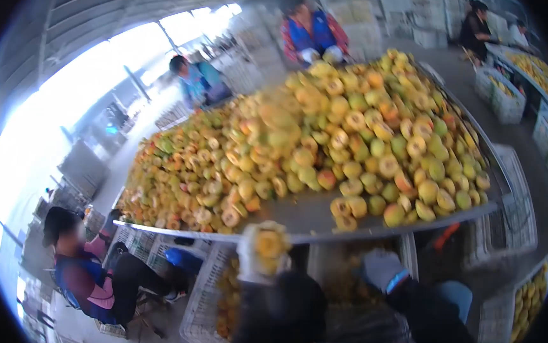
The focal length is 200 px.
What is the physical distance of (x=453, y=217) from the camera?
1.106 ft

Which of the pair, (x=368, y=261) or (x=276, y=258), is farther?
(x=276, y=258)

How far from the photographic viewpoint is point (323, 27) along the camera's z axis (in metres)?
1.050

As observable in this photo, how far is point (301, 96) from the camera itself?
0.621 m

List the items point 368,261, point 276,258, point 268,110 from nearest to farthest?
point 368,261 < point 276,258 < point 268,110

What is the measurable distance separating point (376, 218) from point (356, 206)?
0.222 ft

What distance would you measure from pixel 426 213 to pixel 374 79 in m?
0.466

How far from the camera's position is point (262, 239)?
0.404 meters

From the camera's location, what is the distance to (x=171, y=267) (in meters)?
0.977

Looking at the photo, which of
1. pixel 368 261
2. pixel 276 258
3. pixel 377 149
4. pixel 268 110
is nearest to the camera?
pixel 368 261

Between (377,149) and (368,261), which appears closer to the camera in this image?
(368,261)

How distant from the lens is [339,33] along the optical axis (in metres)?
1.051

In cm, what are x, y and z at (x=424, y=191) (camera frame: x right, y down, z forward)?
(40.6, 5.4, 40.5)

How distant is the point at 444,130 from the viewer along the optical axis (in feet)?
1.412

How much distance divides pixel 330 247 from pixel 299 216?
0.962 ft

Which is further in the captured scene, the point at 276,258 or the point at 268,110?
the point at 268,110

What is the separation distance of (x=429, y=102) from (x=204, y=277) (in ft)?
3.861

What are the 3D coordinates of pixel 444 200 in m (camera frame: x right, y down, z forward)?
(0.423, 0.072, 0.341)

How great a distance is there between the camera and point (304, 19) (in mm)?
1017

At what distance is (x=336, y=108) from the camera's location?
1.917 ft

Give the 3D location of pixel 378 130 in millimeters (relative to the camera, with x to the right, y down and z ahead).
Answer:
(305, -121, 500)

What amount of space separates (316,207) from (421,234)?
0.467 m

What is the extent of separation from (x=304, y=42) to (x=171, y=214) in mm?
1338
